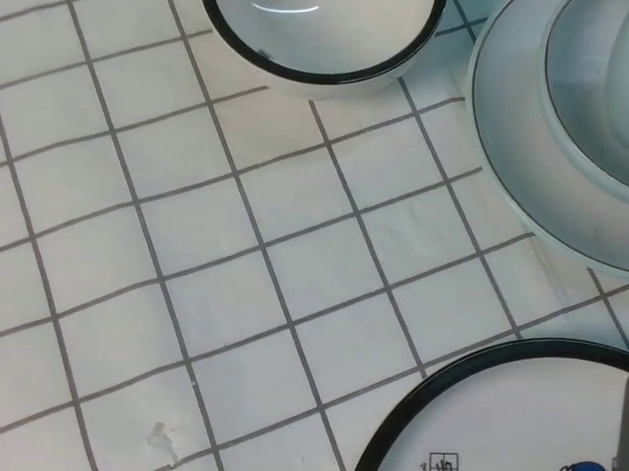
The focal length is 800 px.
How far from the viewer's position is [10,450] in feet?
1.137

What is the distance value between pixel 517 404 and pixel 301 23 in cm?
20.7

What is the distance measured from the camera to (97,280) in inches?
14.63

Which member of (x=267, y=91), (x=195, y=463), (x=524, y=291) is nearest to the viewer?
(x=195, y=463)

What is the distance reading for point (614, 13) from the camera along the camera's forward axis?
0.381 m

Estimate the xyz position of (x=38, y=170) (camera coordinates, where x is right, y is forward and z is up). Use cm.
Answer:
(-12.8, 38.9, 3.1)

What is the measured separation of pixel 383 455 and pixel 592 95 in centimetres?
20.2

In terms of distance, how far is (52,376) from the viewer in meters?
0.357

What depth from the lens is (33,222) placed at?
380 mm

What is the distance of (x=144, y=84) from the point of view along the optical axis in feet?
1.331

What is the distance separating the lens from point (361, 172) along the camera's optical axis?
0.392 meters

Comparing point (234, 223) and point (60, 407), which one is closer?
point (60, 407)

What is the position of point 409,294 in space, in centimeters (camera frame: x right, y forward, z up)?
(4.4, 37.2, -2.8)

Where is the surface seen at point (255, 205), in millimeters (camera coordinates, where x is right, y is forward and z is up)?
(-28, 385, 14)

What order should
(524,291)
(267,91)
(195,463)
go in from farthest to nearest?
(267,91) → (524,291) → (195,463)

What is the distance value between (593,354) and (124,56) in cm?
26.7

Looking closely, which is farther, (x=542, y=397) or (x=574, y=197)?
(x=574, y=197)

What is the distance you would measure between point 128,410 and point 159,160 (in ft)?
0.386

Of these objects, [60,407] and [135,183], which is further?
[135,183]

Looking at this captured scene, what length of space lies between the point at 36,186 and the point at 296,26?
14.4 cm

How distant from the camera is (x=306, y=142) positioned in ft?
1.302

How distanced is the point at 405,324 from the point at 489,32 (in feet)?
0.507

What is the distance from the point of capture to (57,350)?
360 millimetres
